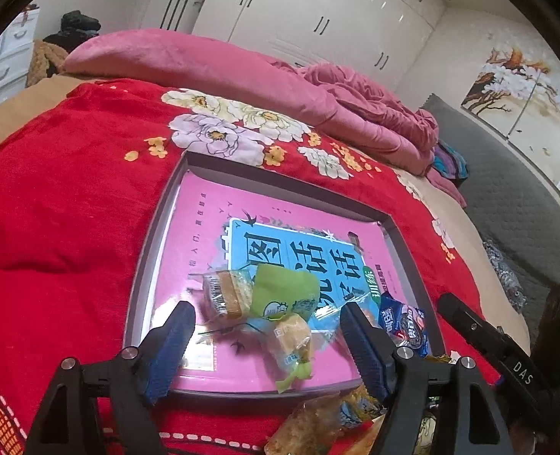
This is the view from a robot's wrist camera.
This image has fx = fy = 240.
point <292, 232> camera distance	25.7 cm
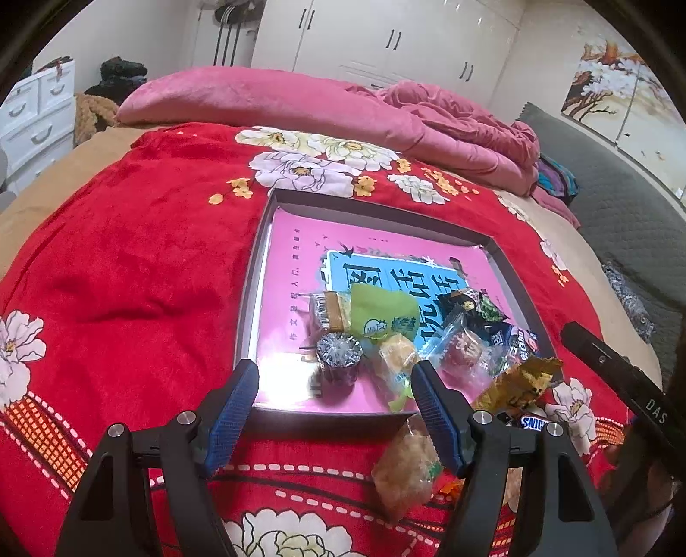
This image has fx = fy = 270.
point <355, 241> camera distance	28.4 cm
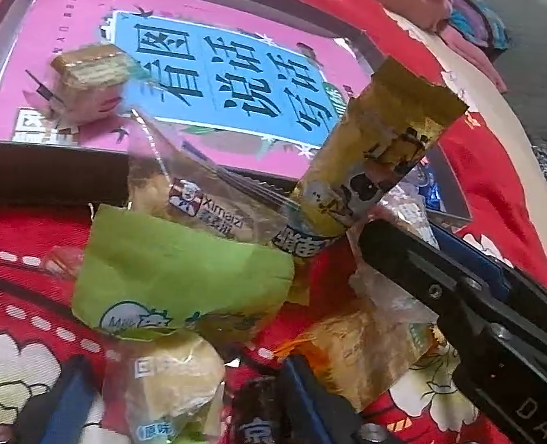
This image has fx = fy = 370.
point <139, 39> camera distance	20.2 cm
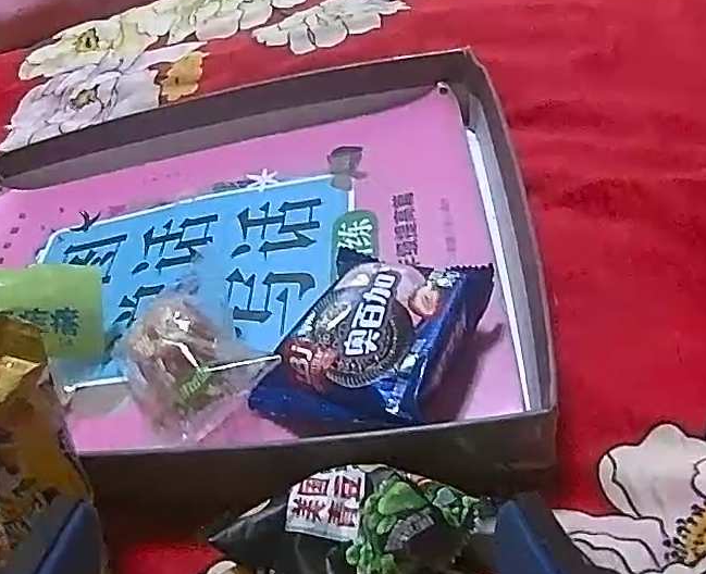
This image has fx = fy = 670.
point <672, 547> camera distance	14.8 cm
